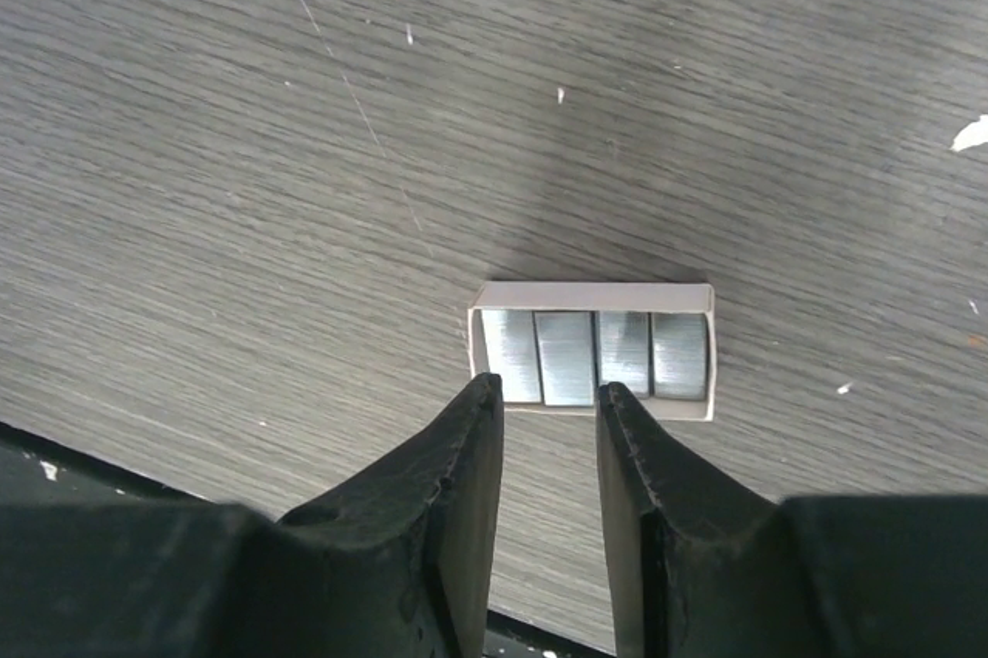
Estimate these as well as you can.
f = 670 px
Prompt: how far left or right do the fingers have to go to be in line with the small white box at column 503, row 295
Answer in inches.
Response: Left by 0.4 inches.

Prompt: Distance the end effector must still advance to draw even with the small white box at column 503, row 295?
[a] 0.9 inches [b] 1.5 inches
Response: a

